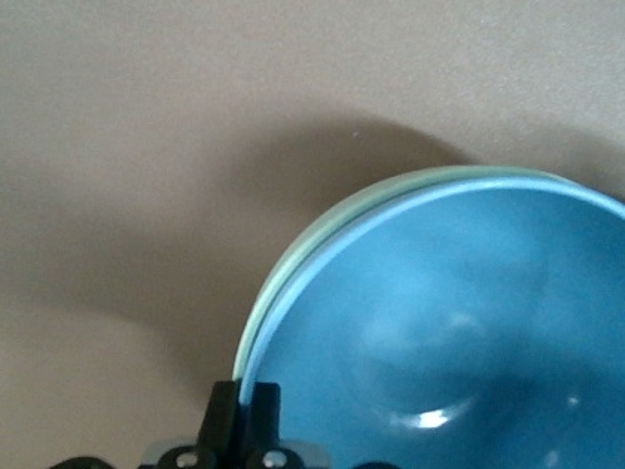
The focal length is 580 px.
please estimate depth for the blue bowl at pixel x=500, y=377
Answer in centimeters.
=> About 20.1 centimeters
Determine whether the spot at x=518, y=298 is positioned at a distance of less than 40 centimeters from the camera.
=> Yes
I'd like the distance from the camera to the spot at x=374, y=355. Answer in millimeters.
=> About 199 millimeters
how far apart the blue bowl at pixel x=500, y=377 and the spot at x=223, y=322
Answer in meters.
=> About 0.100 meters
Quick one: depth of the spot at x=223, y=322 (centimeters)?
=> About 21.7 centimeters
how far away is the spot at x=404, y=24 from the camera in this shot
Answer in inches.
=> About 7.3 inches
